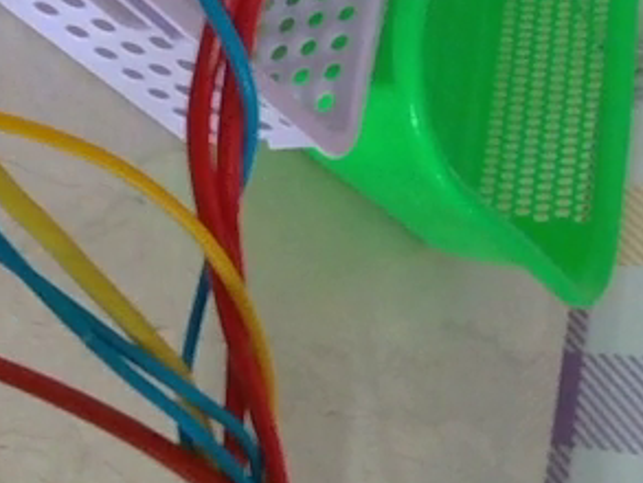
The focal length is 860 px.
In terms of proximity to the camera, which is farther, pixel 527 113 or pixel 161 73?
pixel 527 113

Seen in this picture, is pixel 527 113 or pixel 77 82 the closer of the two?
pixel 77 82

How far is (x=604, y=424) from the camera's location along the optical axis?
31.26 inches

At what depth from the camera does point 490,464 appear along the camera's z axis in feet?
2.061

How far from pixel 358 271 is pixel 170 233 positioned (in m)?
0.151

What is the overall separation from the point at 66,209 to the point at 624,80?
0.400 metres

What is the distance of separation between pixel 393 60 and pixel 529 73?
27.8 centimetres

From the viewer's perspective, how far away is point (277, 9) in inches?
15.23

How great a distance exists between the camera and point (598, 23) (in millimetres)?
599

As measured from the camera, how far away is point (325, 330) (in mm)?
464

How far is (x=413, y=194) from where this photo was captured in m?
0.433

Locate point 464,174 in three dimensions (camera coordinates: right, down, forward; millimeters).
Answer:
(93, -45, 582)

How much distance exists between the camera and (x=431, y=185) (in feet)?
1.235

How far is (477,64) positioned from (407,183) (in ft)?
0.723

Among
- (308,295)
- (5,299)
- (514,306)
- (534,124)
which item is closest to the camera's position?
(5,299)

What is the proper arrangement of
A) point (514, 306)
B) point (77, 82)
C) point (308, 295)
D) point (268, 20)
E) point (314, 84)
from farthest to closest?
point (514, 306)
point (308, 295)
point (268, 20)
point (314, 84)
point (77, 82)

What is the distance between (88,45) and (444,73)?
1.032 feet

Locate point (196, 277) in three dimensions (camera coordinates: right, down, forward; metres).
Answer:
(-0.056, 0.016, 0.382)

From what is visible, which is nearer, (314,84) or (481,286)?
(314,84)

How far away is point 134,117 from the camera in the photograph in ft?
1.161

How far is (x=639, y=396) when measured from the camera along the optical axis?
0.789 metres

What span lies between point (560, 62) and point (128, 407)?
0.394 meters

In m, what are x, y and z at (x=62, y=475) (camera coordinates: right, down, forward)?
(-0.098, 0.088, 0.319)
